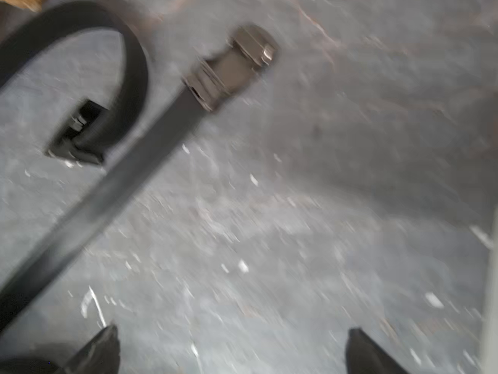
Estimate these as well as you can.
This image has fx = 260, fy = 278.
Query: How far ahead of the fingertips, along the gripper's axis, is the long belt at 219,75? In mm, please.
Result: 190
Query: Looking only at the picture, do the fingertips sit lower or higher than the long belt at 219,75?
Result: lower
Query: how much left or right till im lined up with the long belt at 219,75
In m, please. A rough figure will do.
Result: left by 0.02
